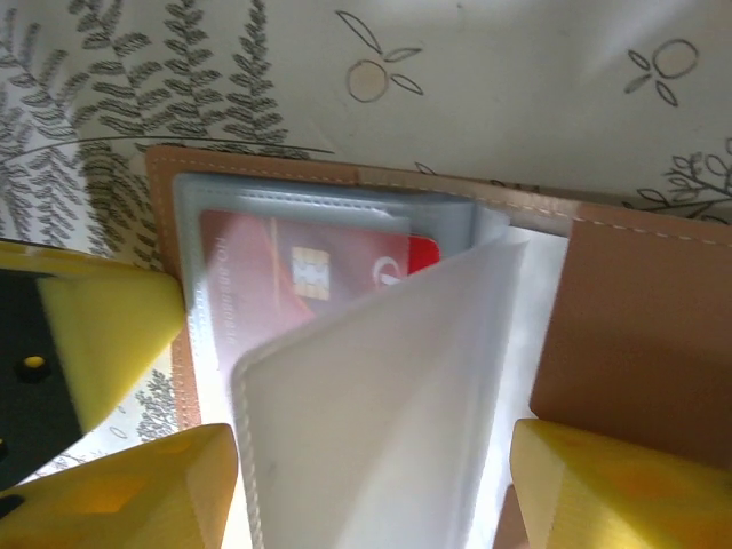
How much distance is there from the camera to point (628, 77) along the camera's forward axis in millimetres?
73

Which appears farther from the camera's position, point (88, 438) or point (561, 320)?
point (88, 438)

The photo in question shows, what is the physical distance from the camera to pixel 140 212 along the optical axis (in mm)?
124

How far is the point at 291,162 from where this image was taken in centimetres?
9.8

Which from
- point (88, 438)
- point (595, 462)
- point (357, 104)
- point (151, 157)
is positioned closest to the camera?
point (595, 462)

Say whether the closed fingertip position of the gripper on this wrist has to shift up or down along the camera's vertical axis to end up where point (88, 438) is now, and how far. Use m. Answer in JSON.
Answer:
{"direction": "down", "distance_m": 0.031}

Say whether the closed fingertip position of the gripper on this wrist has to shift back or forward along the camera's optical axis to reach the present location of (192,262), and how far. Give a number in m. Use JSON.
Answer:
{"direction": "forward", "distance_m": 0.018}

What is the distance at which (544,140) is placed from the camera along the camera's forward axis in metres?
0.080

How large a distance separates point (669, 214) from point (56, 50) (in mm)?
146

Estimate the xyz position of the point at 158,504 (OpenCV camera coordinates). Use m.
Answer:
(-0.030, 0.033, 0.062)

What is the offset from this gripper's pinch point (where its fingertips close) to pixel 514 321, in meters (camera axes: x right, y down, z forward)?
(0.029, -0.026, 0.000)

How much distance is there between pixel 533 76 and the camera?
7.7cm

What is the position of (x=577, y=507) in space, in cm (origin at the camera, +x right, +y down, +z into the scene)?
(3.1, 3.5, 6.6)

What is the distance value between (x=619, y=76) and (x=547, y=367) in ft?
0.177

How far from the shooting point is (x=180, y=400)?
5.71 inches

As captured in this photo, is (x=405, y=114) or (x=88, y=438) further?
(x=88, y=438)

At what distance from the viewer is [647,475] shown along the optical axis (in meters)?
0.068

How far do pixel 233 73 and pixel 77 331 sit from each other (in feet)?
0.211

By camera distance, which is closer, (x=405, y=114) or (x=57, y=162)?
(x=405, y=114)

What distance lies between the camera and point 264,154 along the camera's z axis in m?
0.102

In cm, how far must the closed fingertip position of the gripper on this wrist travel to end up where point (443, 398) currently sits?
1.7

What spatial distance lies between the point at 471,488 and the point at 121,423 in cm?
13.1

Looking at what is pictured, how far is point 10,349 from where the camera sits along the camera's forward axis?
0.280ft

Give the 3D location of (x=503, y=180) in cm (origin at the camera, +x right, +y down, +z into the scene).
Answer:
(2.6, -1.8, 8.6)

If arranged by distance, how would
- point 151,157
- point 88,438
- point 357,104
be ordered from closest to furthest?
point 357,104 → point 151,157 → point 88,438

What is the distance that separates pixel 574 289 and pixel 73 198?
0.137 metres
